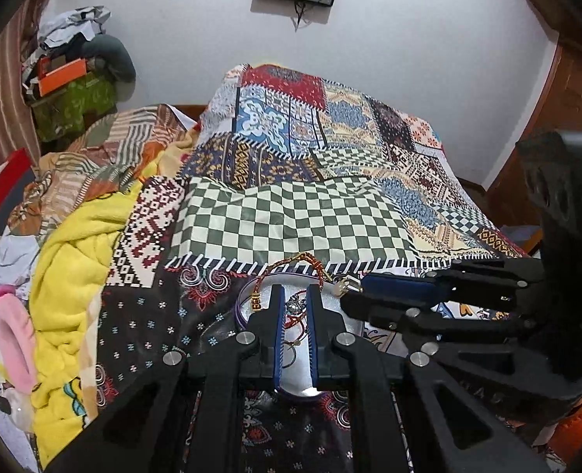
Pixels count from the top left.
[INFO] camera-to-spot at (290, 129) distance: 504 mm
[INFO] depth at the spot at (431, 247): 260 mm
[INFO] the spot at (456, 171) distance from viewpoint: 1711 mm
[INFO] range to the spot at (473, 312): 224 mm
